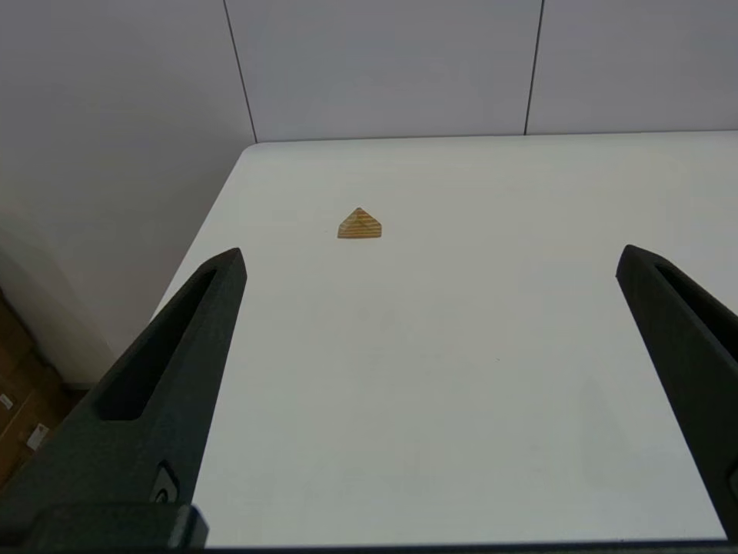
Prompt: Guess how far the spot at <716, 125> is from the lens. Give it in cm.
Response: ~68.9 cm

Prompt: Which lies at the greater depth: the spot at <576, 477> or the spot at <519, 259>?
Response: The spot at <519, 259>

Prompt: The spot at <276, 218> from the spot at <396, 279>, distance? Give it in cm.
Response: ~17.9 cm

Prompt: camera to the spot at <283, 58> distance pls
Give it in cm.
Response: ~67.0 cm

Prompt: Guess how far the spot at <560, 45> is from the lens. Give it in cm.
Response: ~63.5 cm

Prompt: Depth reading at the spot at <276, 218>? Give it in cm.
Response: ~58.5 cm

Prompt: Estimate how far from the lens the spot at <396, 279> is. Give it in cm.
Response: ~48.9 cm

